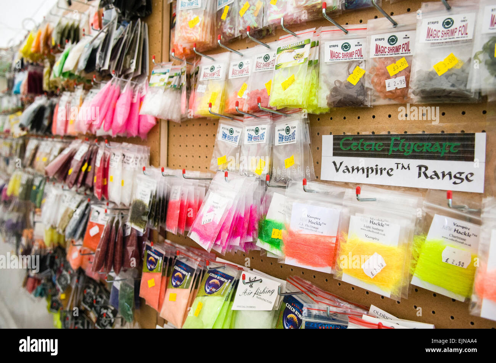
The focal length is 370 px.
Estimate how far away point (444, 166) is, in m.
0.472
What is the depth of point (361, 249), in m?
0.496
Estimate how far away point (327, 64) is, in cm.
54.4
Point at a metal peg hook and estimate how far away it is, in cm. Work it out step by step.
Location: (459, 206)
Opposite edges: (446, 196), (478, 212)
Apparent span = sqrt((478 - 446)^2 + (212 - 196)^2) = 36 px
Actual span ≈ 4.3 cm
Depth = focal length * actual span / apparent span = 370 * 4.3 / 36 = 44.2 cm
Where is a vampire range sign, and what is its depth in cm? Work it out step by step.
Location: (406, 159)
Opposite edges: (322, 158), (484, 162)
Apparent span = sqrt((484 - 322)^2 + (162 - 158)^2) = 162 px
Actual span ≈ 21.6 cm
Depth = focal length * actual span / apparent span = 370 * 21.6 / 162 = 49.3 cm
